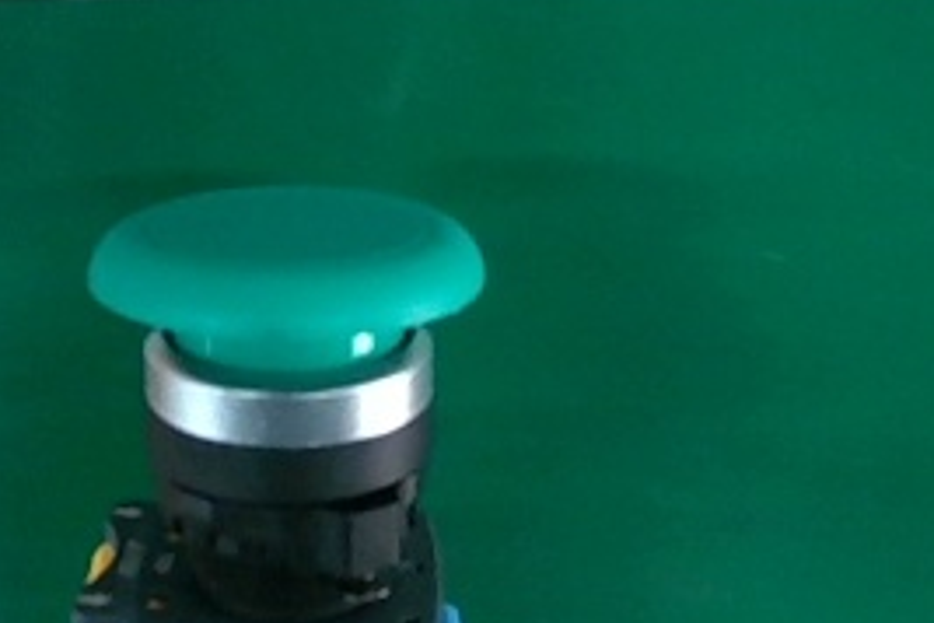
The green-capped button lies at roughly 127 millimetres from the camera.
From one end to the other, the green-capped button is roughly 39 millimetres.
